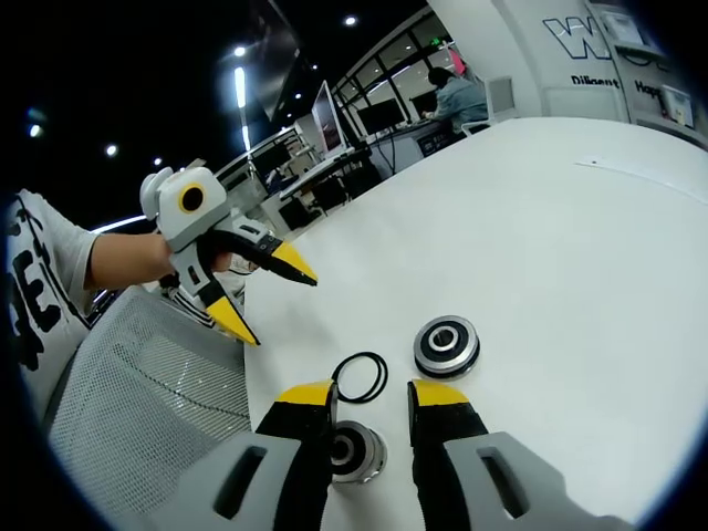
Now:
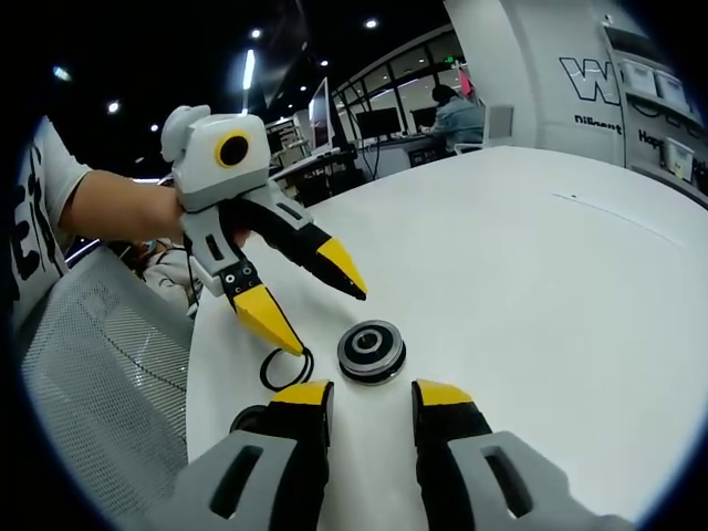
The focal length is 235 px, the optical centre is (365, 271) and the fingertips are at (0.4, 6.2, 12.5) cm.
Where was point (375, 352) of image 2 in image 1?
[452, 349]
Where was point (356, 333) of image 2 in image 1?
[431, 330]
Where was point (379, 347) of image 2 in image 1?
[457, 344]
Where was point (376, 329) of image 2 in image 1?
[451, 325]
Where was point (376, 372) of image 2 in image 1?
[454, 369]
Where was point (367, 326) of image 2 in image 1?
[441, 323]
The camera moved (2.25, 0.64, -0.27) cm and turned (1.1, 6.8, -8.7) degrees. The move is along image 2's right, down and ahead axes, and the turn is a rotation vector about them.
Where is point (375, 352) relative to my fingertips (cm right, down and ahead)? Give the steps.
In image 1: (452, 349)
Lens distortion: too large to triangulate
Depth by eye ~ 13.4 cm
Right of the camera ~ 0.6 cm
Down from the camera ~ 4.8 cm
Offset = (right, down, depth) - fingertips = (0.6, 4.8, 13.4) - (0.4, 6.2, 12.5) = (0.2, -1.4, 0.9) cm
Between the fingers? maybe
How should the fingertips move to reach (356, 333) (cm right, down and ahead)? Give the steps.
In image 1: (431, 330)
Lens distortion: small
With the camera's turn undone = (431, 330) rotated by (-1.1, -6.8, 8.7) degrees = (392, 340)
Shift in x = 392 - 356 = 36 px
Pixels from centre = 392 - 365 = 27 px
Depth = (focal length * move right - pixels from centre * move ahead) / shift = (235 * 2.25 - 27 * (-0.27)) / 36 = (528.75 - (-7.29)) / 36 = 536.04 / 36 = 14.9 cm
Right of the camera = (x - centre x) * depth / focal length = (356 - 365) * 14.9 / 235 = -0.6 cm
Down from the camera = (y - centre y) * depth / focal length = (333 - 271) * 14.9 / 235 = 3.9 cm
Offset = (right, down, depth) - fingertips = (-0.6, 3.9, 14.9) - (0.4, 6.2, 12.5) = (-1.0, -2.3, 2.4) cm
Between the fingers? no
